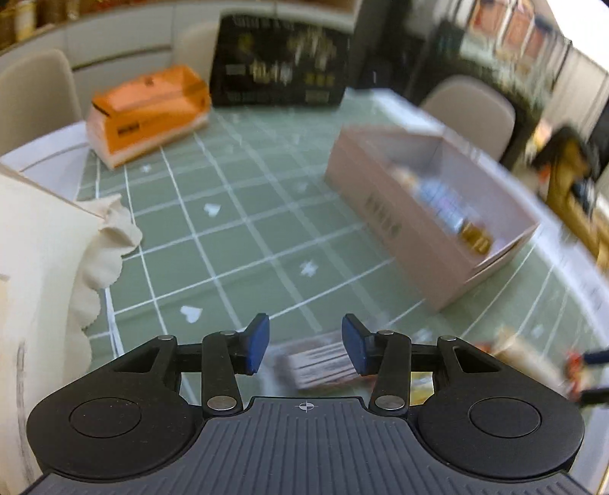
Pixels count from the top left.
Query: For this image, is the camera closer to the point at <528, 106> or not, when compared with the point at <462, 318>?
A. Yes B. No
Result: B
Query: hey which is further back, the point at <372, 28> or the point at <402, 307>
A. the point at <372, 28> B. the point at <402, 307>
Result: A
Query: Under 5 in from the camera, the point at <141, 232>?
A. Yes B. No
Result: B
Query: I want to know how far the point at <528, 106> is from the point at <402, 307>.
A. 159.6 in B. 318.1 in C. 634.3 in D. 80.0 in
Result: D
